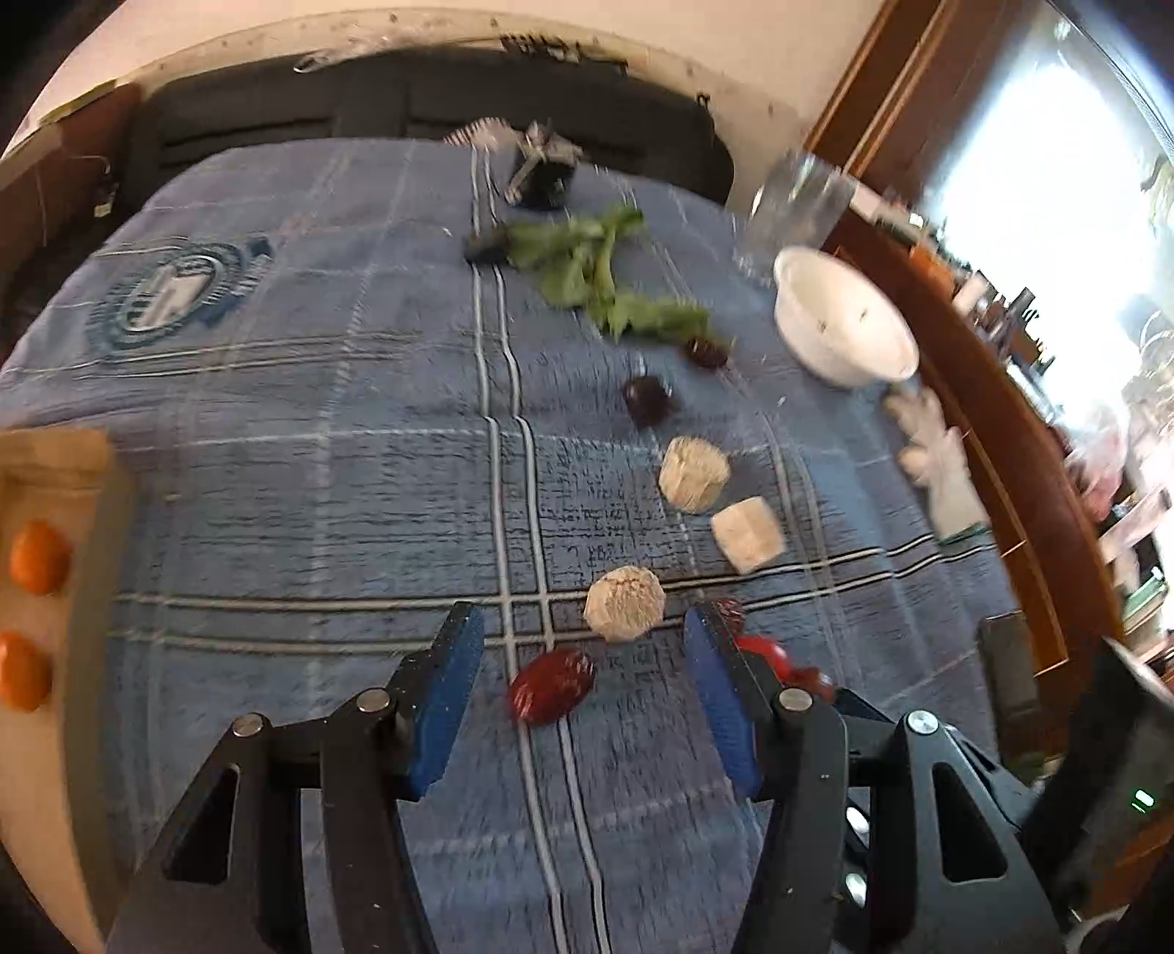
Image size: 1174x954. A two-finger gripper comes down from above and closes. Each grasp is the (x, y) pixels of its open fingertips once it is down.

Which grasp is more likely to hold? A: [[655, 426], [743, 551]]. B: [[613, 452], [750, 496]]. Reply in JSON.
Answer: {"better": "B", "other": "blocked"}

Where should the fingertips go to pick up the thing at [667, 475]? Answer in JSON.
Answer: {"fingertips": [[664, 527], [705, 435]]}

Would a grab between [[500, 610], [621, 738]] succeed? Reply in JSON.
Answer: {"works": true}

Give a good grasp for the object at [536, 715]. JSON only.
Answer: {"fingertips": [[508, 639], [592, 730]]}

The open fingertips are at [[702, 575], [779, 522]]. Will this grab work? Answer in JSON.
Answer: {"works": true}

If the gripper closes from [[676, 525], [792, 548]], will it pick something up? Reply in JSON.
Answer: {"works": true}

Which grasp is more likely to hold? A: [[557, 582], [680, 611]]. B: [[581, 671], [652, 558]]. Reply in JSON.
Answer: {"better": "A", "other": "blocked"}

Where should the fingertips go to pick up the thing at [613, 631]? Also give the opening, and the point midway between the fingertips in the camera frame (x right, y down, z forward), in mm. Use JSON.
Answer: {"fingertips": [[580, 561], [660, 656]], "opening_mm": 48, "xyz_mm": [13, 44, 168]}

